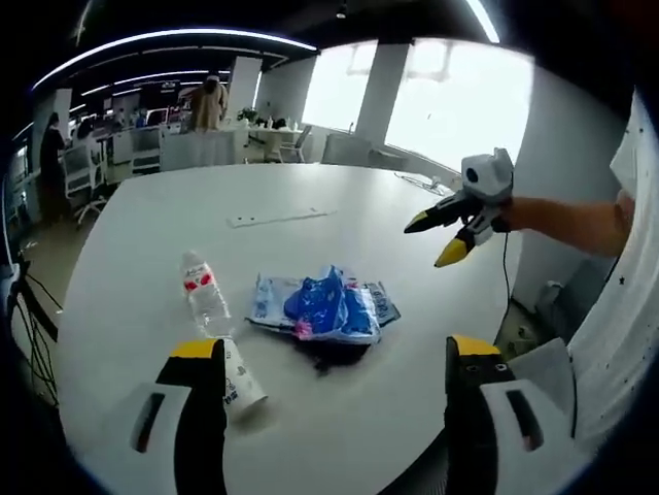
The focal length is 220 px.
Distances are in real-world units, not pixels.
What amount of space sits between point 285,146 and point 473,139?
2.524 meters

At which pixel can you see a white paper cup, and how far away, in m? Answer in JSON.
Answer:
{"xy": [241, 380], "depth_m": 0.169}

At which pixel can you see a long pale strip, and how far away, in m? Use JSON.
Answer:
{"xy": [280, 217], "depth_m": 0.580}

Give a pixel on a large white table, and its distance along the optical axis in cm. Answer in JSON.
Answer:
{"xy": [340, 206], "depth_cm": 73.9}

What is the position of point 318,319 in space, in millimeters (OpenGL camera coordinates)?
(-23, -100, -281)

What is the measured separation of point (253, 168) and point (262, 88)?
19.845 ft

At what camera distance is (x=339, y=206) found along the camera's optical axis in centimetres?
73.0

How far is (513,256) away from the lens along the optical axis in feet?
2.561

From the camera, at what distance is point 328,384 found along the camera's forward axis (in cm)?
23.7

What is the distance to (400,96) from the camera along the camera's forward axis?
2393 millimetres

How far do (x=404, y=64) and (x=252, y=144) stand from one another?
13.226 feet

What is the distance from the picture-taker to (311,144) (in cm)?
362.1

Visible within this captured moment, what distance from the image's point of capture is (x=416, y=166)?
8.106ft

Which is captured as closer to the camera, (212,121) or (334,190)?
(334,190)

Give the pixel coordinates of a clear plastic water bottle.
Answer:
(205,297)

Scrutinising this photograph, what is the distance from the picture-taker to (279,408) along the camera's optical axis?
19.3 cm

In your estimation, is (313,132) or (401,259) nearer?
(401,259)

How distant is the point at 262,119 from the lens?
3.152 meters

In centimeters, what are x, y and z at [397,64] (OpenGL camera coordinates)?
(89.5, 258.0, -219.5)

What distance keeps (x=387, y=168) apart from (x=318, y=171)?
159.6cm

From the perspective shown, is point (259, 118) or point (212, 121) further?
point (259, 118)
